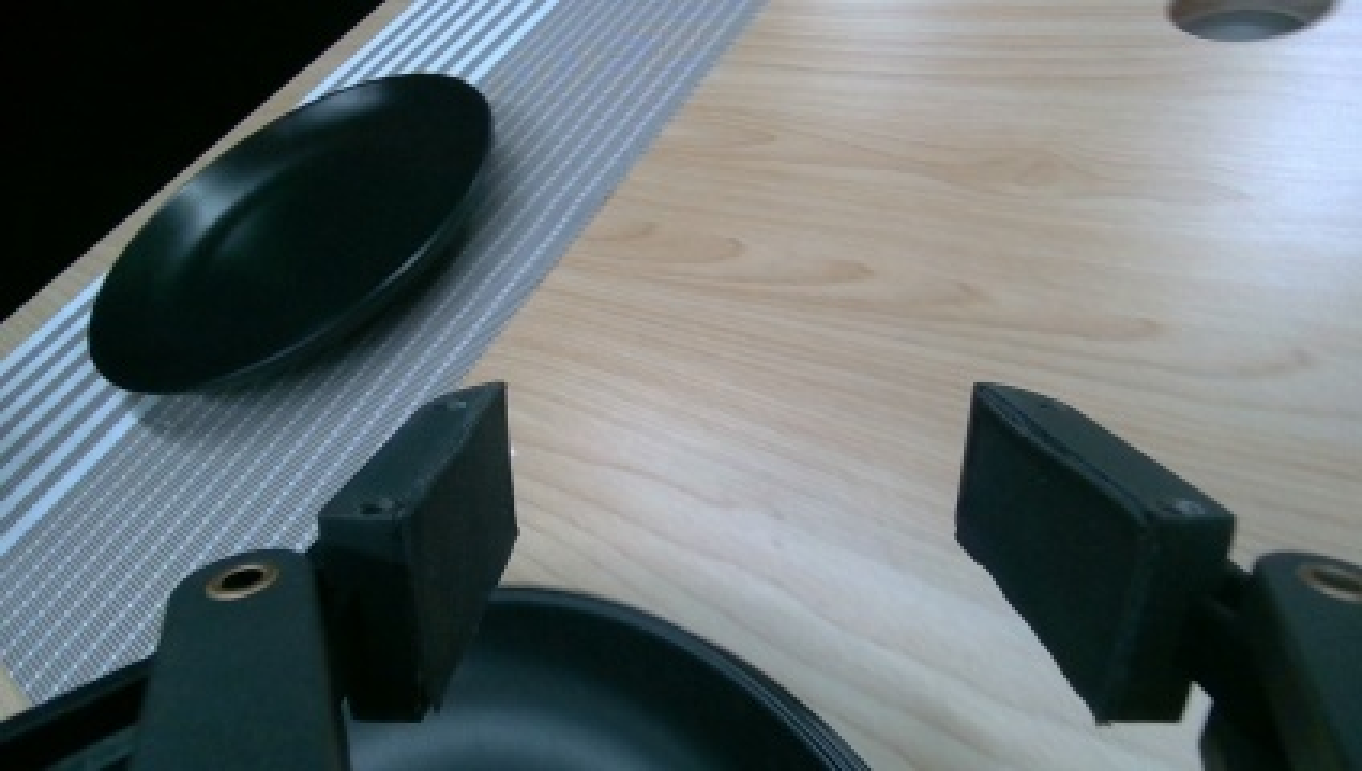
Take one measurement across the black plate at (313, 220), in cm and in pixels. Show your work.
Real span ~ 20.3 cm
Edge pixels: (98, 368), (486, 110)
Span in the image = sqrt((486 - 98)**2 + (368 - 110)**2) = 466 px
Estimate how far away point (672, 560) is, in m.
0.196
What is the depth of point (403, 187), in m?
0.348
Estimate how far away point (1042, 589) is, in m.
0.082
